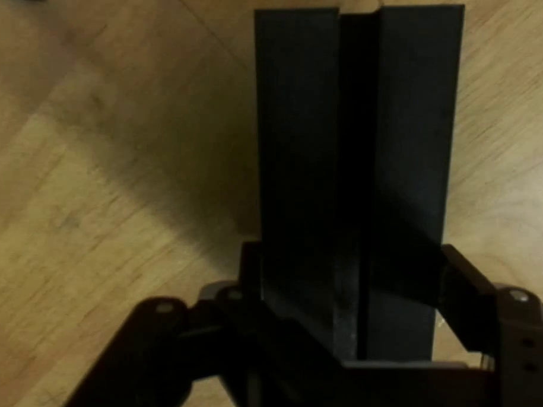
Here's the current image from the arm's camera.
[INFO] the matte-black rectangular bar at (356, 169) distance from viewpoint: 16 centimeters.
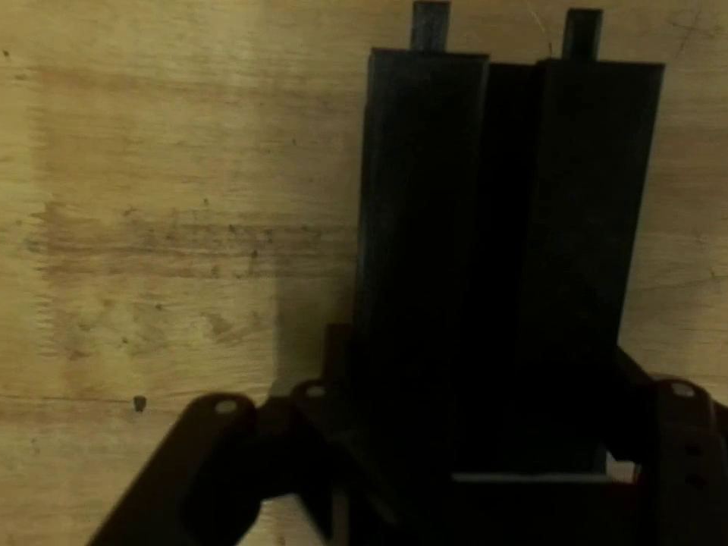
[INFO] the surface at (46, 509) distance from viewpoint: 22 centimeters.
